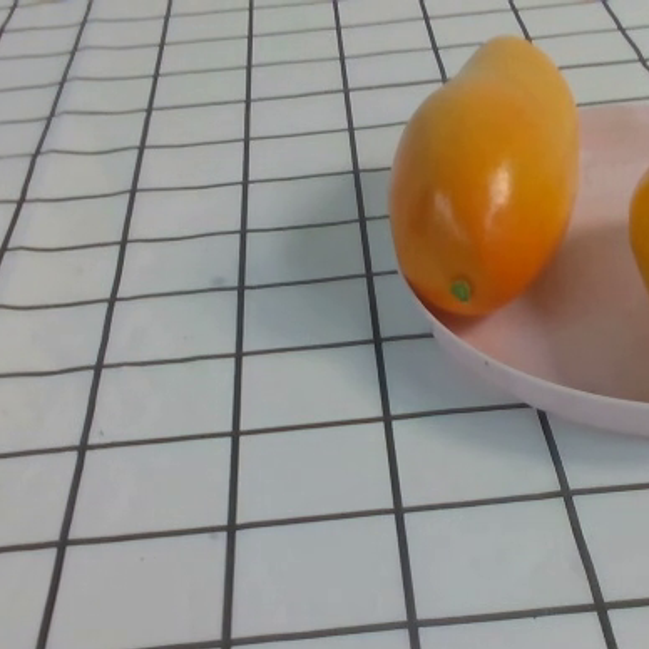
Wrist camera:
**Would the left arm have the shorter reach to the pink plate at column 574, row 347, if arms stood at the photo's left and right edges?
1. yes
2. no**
2

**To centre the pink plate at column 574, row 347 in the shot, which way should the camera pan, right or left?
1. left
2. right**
2

